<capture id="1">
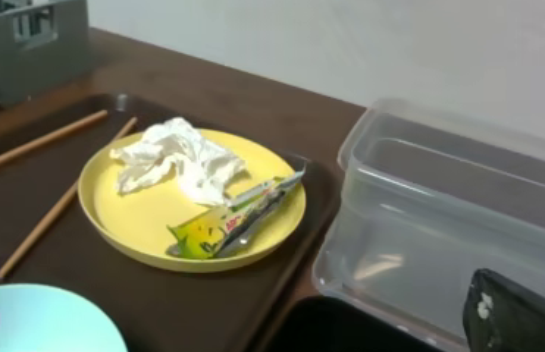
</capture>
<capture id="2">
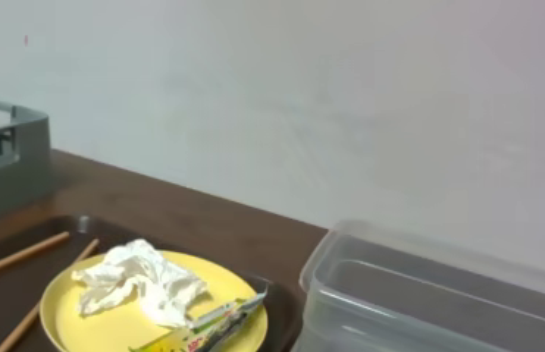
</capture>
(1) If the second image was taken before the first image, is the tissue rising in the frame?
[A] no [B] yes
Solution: B
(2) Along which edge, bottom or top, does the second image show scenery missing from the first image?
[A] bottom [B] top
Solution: B
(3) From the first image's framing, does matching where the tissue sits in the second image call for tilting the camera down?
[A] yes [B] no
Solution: B
